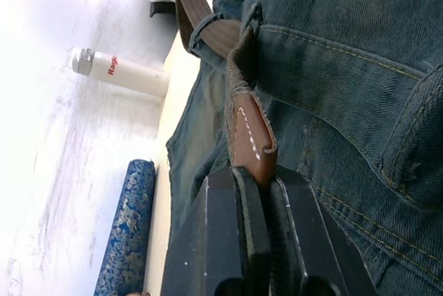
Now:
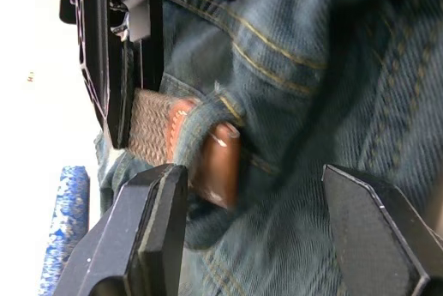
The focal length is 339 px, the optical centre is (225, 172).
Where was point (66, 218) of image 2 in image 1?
[131, 212]
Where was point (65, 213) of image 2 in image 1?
[131, 207]
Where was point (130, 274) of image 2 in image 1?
on the gripper
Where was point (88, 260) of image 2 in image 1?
on the gripper
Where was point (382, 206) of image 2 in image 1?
on the gripper
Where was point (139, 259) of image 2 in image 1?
on the gripper
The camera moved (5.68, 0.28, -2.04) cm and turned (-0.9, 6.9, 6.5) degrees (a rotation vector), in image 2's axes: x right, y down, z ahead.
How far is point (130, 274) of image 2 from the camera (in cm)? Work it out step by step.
In image 1: it moves with the camera, so can't triangulate
Depth ≈ 6.0 cm
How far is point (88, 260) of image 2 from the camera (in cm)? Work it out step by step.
In image 1: it moves with the camera, so can't triangulate
Depth ≈ 6.2 cm
